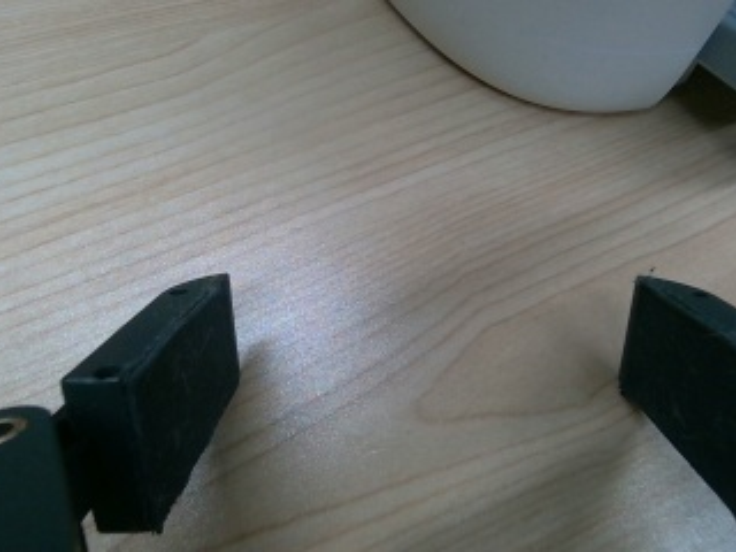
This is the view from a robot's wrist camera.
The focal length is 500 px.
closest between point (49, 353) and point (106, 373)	Point (106, 373)
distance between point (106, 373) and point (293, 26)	13.1 centimetres
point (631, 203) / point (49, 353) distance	13.8 centimetres
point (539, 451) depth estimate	9.4 centimetres
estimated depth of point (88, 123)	13.8 centimetres
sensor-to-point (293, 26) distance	15.7 centimetres
